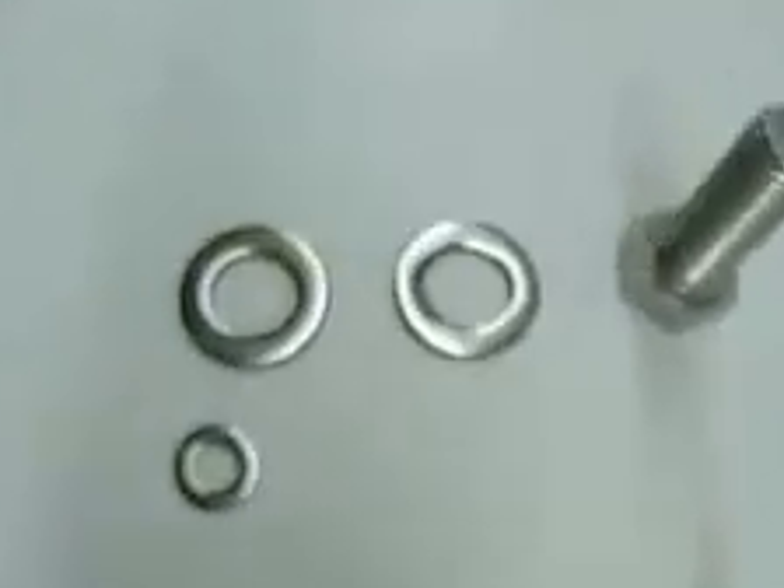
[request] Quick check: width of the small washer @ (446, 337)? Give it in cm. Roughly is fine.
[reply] 3
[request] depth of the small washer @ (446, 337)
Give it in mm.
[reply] 175
